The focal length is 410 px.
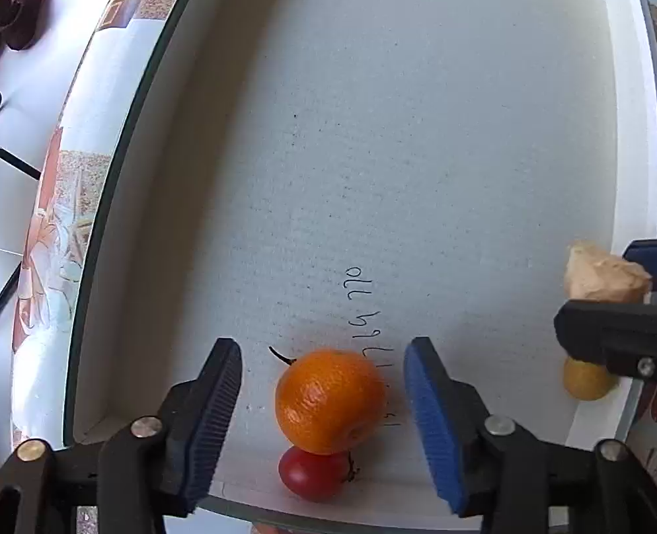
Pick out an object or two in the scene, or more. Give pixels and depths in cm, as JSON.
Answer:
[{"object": "big white tray", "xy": [637, 114], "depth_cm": 14.5}, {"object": "orange", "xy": [332, 401], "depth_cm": 11.3}, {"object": "small red fruit", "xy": [315, 474], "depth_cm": 12.4}]

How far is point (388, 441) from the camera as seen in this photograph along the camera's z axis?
0.15 m

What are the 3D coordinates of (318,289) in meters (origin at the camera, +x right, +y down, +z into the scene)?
(-0.003, 0.008, 0.145)

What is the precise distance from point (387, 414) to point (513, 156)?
115 millimetres

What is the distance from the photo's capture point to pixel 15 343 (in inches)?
5.63

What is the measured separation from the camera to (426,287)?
0.15 metres

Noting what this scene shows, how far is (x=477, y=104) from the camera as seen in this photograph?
152 mm

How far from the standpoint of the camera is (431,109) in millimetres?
150

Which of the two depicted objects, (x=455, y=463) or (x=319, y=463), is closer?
(x=455, y=463)

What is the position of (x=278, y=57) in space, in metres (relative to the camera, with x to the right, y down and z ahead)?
(-0.020, -0.084, 0.147)

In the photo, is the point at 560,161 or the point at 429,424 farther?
the point at 560,161

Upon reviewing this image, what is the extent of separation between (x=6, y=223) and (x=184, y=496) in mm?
929

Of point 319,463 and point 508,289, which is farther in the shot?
point 508,289

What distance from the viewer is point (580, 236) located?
15.4 cm

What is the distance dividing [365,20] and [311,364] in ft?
0.46

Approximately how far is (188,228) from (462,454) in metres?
0.12

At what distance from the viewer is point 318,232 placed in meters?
0.15

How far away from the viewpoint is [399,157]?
14.9 cm
